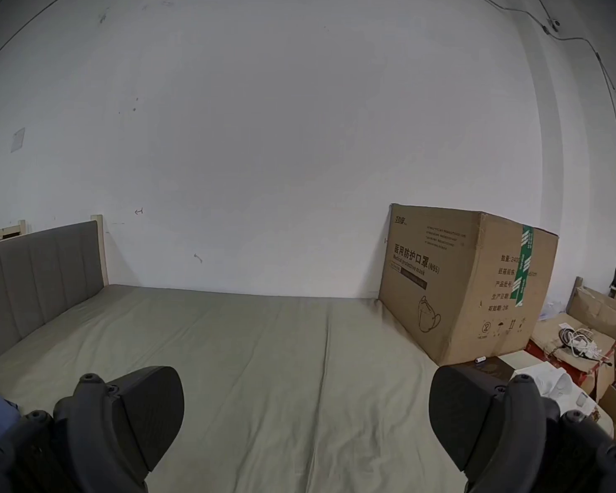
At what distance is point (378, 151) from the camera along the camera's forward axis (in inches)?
41.24

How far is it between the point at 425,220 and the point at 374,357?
52.8cm

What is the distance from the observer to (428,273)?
0.772 m

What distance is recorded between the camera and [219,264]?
1070 millimetres

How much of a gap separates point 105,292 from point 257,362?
0.908 meters

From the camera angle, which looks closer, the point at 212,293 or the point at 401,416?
the point at 401,416

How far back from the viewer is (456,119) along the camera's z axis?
1021 millimetres

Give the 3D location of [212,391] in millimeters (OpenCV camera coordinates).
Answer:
(-227, 341, 462)

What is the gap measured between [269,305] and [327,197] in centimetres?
54.8

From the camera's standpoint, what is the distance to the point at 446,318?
2.100 ft

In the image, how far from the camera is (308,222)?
1.084 m

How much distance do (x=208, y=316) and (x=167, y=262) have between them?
42.7 cm

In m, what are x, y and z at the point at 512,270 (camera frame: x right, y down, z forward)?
(0.653, 0.065, 0.570)

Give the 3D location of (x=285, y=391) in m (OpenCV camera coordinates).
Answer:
(-0.054, 0.347, 0.497)

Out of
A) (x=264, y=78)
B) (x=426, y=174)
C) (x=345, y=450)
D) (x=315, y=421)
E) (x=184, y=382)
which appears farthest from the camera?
(x=426, y=174)

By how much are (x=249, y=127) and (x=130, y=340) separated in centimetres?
97.3

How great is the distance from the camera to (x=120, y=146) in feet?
2.947

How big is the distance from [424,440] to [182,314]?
88.7 cm

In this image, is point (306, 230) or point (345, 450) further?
point (306, 230)

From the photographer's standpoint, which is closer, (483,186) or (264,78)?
(264,78)

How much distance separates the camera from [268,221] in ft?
3.491

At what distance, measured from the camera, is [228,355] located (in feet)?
2.015

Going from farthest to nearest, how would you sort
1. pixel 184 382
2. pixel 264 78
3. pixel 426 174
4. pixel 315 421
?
pixel 426 174 > pixel 264 78 > pixel 184 382 > pixel 315 421
